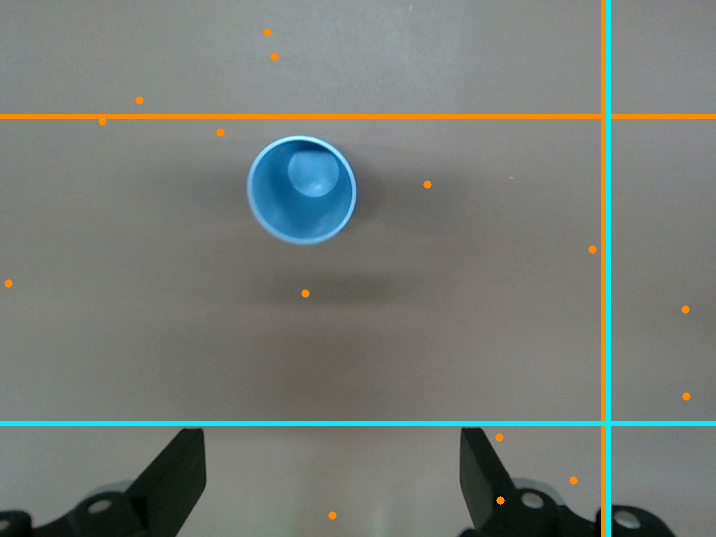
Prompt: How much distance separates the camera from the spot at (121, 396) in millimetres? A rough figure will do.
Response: around 494 mm

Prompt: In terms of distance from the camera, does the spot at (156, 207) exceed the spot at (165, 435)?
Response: no

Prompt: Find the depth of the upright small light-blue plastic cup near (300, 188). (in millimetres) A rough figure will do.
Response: around 410 mm

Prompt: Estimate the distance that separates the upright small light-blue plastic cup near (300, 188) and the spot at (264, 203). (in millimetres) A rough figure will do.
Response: around 70 mm

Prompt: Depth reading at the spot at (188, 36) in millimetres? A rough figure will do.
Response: around 356 mm

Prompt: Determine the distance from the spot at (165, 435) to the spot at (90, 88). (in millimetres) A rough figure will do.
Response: around 383 mm

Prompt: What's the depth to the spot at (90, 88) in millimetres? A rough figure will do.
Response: around 367 mm

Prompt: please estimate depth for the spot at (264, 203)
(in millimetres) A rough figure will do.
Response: around 347 mm

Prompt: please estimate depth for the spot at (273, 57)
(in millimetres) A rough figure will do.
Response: around 364 mm

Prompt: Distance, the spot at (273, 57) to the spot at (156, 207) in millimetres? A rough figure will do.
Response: around 177 mm

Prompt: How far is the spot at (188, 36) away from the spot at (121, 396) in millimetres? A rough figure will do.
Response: around 388 mm

